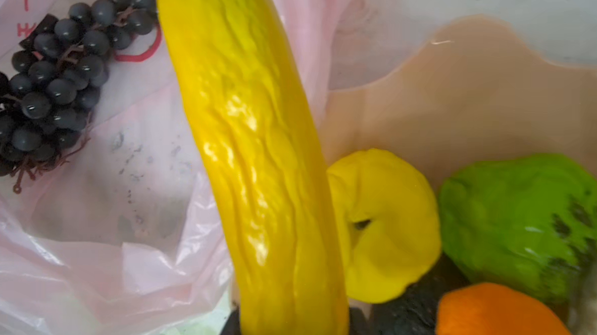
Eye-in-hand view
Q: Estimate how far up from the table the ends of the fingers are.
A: 14.7 cm
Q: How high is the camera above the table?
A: 24.4 cm
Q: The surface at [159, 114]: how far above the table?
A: 0.0 cm
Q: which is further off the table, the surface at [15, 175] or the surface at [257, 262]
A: the surface at [257, 262]
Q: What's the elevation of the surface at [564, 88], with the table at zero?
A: 4.8 cm
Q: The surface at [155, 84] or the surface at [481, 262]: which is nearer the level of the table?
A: the surface at [155, 84]
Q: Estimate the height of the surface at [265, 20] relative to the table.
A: 18.1 cm
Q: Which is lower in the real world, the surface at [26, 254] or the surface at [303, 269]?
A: the surface at [26, 254]
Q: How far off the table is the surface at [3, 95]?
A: 4.8 cm
